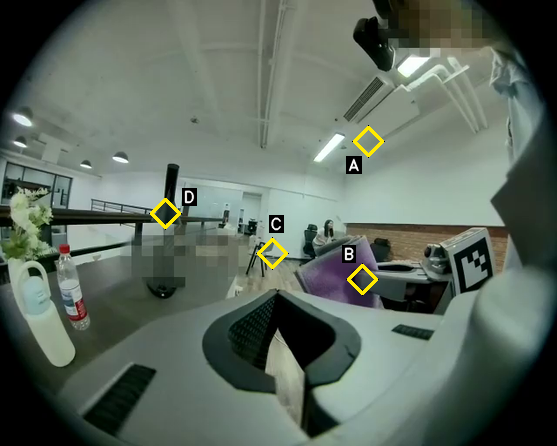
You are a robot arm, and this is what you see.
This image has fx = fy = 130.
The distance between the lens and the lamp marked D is 0.42 meters.
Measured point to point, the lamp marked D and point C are 3.60 meters apart.
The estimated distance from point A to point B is 3.60 meters.
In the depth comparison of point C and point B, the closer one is point B.
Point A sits 2.42 meters from the camera.
